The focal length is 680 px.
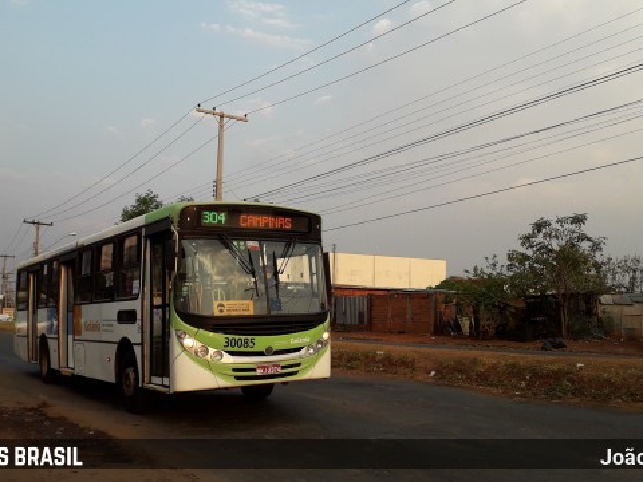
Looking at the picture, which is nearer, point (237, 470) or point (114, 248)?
point (237, 470)

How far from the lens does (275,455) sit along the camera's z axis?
8069 millimetres

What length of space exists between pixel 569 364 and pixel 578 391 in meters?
1.70

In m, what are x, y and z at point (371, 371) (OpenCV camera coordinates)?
(1.47, 3.82, 19.94)

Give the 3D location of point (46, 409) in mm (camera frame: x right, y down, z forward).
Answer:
(-5019, 3066, 12317)

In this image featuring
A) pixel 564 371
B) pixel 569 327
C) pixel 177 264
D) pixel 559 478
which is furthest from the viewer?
pixel 569 327

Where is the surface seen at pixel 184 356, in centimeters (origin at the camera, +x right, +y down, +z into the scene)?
(-193, 163, 951)

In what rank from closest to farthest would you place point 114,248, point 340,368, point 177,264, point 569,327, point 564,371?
point 177,264, point 114,248, point 564,371, point 340,368, point 569,327

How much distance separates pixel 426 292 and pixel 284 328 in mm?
30289

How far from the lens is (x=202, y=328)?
9.55m

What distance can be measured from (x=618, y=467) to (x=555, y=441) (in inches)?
52.9

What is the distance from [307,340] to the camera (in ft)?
34.0

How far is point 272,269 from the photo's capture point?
1036 cm

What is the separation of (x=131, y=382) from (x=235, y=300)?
109 inches

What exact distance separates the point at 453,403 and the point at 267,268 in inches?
185

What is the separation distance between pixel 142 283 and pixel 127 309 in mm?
748

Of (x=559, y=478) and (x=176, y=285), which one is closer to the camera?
(x=559, y=478)

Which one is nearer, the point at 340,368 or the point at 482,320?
the point at 340,368

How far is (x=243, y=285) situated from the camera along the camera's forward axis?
32.8 ft

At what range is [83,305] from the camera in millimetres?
13665

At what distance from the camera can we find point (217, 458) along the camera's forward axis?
801 centimetres

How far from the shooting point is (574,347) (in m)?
28.1

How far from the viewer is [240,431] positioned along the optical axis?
9651 mm
